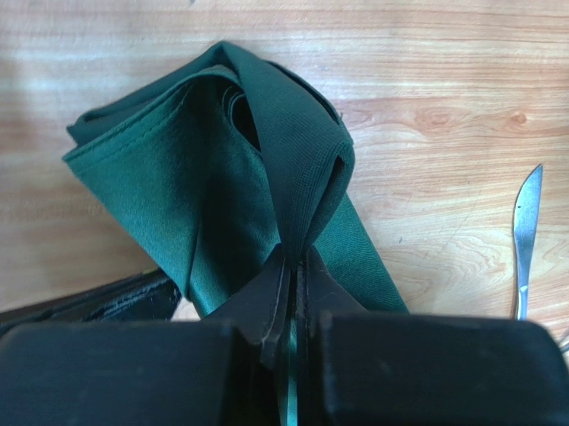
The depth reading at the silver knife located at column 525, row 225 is 0.218 metres.
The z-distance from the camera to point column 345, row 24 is 0.157 metres.
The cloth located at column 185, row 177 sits 0.155 metres from the camera.
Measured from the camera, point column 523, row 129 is 0.194 metres away.
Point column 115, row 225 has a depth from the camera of 0.171 metres.
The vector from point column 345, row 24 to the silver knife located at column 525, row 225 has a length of 0.156 metres.
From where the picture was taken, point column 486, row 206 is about 0.208 metres away.
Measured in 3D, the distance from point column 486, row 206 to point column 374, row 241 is 0.067 metres.
